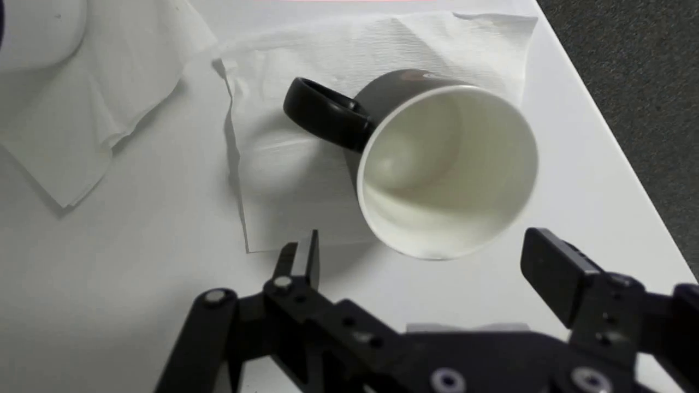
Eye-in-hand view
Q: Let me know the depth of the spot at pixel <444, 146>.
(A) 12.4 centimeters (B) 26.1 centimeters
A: (B) 26.1 centimeters
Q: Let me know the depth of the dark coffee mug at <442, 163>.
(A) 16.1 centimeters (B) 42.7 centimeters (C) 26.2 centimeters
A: (C) 26.2 centimeters
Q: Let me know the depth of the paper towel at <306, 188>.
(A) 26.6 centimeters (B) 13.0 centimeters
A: (A) 26.6 centimeters
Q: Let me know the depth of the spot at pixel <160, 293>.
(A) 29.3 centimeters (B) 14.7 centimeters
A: (A) 29.3 centimeters
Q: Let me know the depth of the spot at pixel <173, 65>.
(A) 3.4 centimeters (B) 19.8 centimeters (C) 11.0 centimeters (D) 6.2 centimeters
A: (B) 19.8 centimeters
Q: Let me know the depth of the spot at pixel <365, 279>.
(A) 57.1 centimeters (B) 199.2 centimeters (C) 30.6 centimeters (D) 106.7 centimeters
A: (C) 30.6 centimeters
